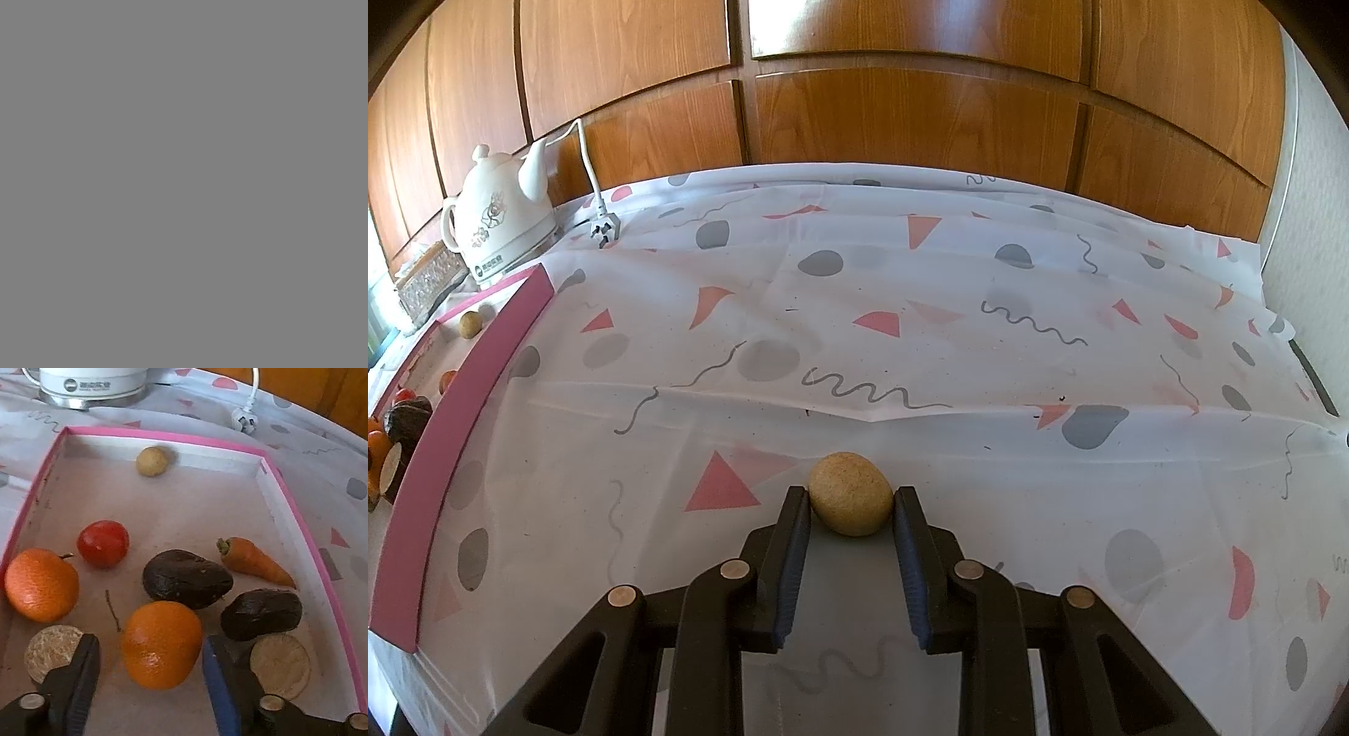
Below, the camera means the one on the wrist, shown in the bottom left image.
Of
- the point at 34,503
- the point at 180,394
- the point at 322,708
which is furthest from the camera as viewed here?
the point at 180,394

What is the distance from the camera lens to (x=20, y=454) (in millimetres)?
250

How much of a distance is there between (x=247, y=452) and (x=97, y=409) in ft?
0.61

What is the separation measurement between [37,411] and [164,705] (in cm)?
31.9

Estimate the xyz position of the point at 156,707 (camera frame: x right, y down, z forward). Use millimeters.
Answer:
(-12, 75, 136)

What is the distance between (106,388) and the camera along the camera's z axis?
0.33 m

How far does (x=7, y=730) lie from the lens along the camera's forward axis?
0.06 metres

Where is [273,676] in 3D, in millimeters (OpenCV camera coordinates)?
(43, 57, 133)

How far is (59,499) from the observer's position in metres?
0.22

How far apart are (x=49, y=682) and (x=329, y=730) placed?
0.08 metres

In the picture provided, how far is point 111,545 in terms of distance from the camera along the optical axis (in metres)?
0.17

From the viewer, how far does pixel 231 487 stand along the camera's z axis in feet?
0.88

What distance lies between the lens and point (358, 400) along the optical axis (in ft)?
1.34

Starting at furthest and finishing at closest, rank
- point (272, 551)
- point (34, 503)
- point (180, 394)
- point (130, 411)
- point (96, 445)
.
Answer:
1. point (180, 394)
2. point (130, 411)
3. point (96, 445)
4. point (272, 551)
5. point (34, 503)

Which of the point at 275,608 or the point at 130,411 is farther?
the point at 130,411

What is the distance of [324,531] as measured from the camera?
0.27 m

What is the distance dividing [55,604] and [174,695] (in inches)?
2.89

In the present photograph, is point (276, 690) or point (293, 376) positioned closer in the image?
point (276, 690)

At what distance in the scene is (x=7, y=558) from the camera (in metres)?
0.14

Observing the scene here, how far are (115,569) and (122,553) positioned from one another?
0.043 feet

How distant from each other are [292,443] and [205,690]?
351 mm

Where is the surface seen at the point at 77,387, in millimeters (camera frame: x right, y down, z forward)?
(-122, -199, 318)
